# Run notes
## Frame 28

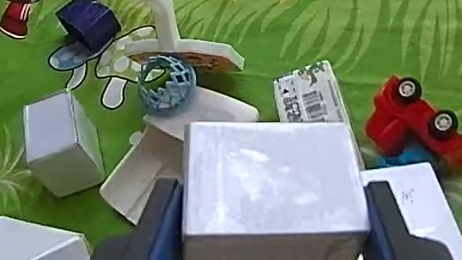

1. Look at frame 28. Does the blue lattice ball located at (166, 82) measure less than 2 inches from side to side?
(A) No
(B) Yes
(B)
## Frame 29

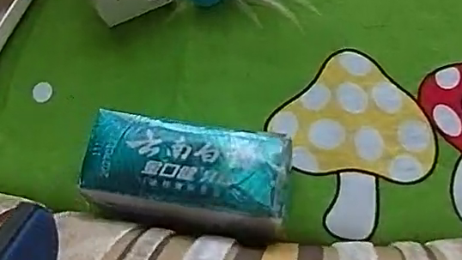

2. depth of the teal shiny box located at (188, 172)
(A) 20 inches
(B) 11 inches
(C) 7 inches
(C)
